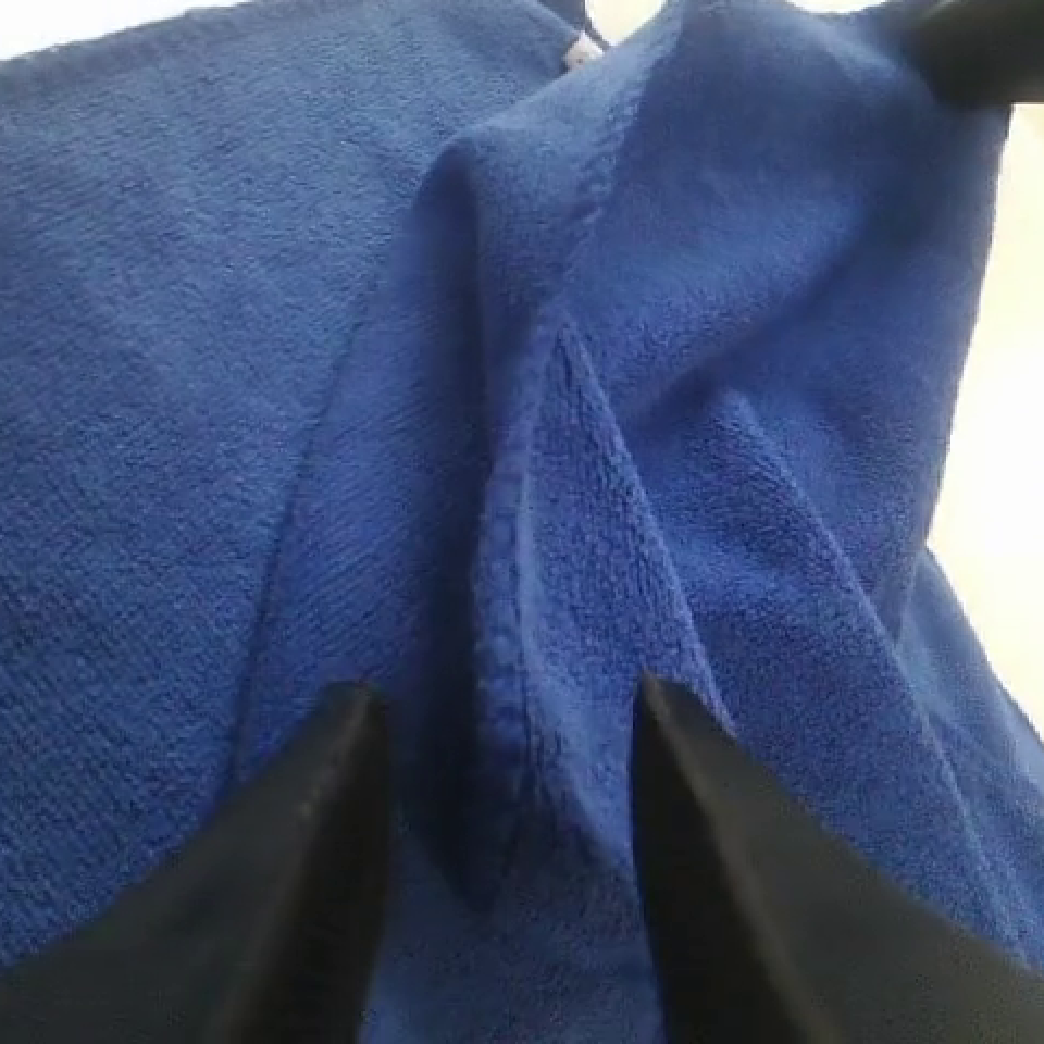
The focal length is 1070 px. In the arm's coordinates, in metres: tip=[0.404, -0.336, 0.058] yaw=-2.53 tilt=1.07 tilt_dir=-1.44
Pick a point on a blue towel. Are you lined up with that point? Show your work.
Blue towel: pixel (277, 349)
Spot straight below the gripper: (402, 793)
Offset right in the picture ≈ -0.022 m
Offset up in the picture ≈ 0.062 m
Picture right, in the arm's axes = (cos(yaw), sin(yaw)) = (cos(-2.53), sin(-2.53)) = (-0.819, -0.574)
Picture up, in the arm's axes = (-sin(yaw), cos(yaw)) = (0.574, -0.819)
Move = offset right × picture right + offset up × picture up = -0.022 × (-0.819, -0.574) + 0.062 × (0.574, -0.819) = (0.054, -0.038) m
Goal = tip + move = (0.404, -0.336) + (0.054, -0.038) = (0.458, -0.374) m
Distance to move = √(0.054² + (-0.038)²) = 0.066 m
Lined up (within 0.02 m)? 0.066 ≥ 0.02, so no
